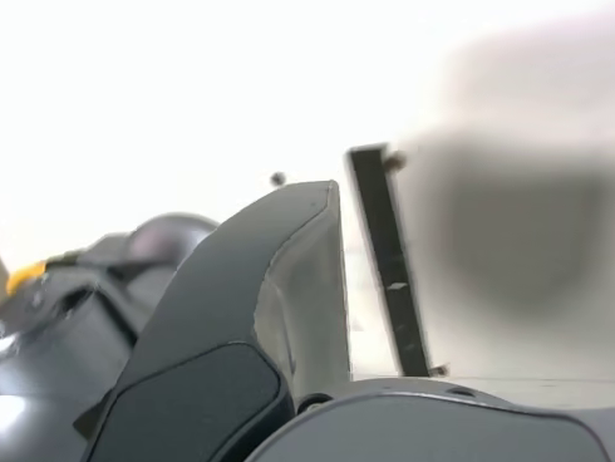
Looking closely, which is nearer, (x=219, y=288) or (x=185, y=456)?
(x=185, y=456)

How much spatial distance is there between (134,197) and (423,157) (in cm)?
17.3

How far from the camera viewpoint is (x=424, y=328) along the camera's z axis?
28.0cm

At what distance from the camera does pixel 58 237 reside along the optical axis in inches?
13.24

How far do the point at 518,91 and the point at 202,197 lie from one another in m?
0.17

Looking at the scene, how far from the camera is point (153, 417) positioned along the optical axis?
0.220 feet

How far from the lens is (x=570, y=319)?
0.25 meters

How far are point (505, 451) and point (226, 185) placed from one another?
0.777 ft

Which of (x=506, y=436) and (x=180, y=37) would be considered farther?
(x=180, y=37)

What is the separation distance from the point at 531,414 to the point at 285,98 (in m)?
0.21

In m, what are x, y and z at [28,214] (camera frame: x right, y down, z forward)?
(-0.185, -0.011, 0.334)

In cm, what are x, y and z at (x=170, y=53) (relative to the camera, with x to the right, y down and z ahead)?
(-6.8, -8.9, 24.7)

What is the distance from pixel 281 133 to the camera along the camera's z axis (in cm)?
24.9

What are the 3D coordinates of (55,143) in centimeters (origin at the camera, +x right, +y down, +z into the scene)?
(-14.9, -5.2, 29.8)

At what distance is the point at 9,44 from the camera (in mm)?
274

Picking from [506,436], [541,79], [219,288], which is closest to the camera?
[506,436]

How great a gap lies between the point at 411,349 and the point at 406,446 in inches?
9.64

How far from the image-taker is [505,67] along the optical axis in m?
0.20

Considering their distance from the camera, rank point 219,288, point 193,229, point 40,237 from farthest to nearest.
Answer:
point 40,237
point 193,229
point 219,288

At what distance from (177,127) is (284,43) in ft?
0.25

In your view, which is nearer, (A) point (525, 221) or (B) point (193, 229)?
(A) point (525, 221)

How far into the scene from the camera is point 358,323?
29.3 centimetres

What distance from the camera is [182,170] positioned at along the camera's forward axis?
278mm
